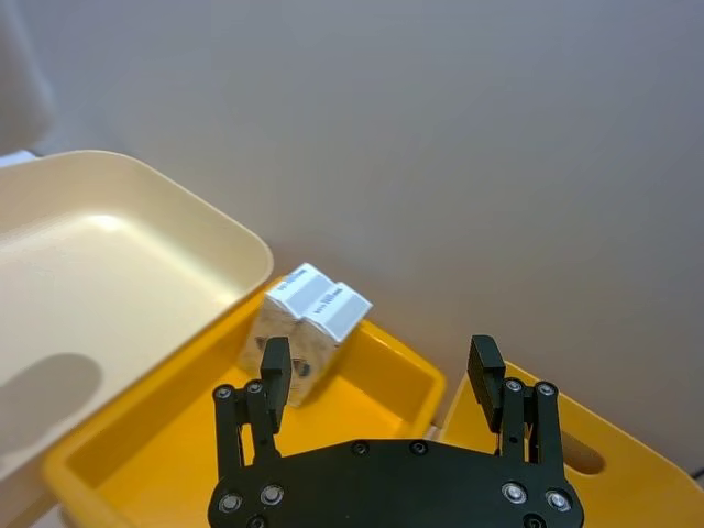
Depth-wise, how much farther is the point at (686, 464) than the point at (592, 122)? No need to be exact.
0.07 metres, approximately.
How far from the camera would you say the point at (187, 340) is? No need to be exact.
I'd say 0.31 metres.
What's the camera's distance to the point at (279, 312)? No need to be exact.
0.34 metres from the camera.
Depth to the point at (106, 508), please. No need to be exact.
About 0.22 metres.
